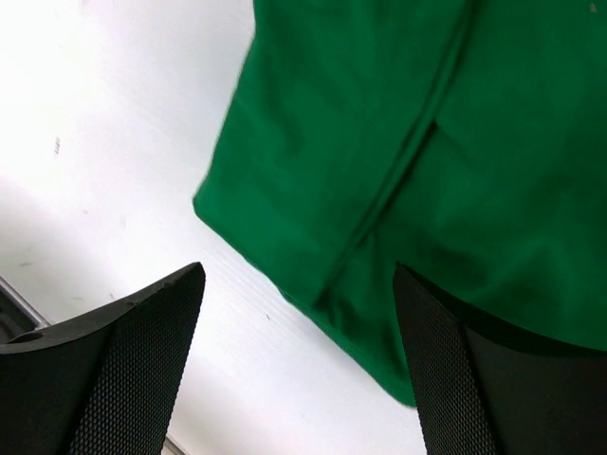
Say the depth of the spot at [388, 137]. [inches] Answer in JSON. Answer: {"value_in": 6.5}
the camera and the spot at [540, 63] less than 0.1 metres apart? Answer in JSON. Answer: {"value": false}
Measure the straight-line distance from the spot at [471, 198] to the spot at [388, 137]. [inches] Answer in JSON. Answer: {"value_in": 1.7}
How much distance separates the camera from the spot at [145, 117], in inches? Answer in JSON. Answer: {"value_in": 8.9}
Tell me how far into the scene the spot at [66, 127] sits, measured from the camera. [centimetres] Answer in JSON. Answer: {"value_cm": 25.8}
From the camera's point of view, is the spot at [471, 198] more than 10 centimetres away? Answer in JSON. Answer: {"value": true}
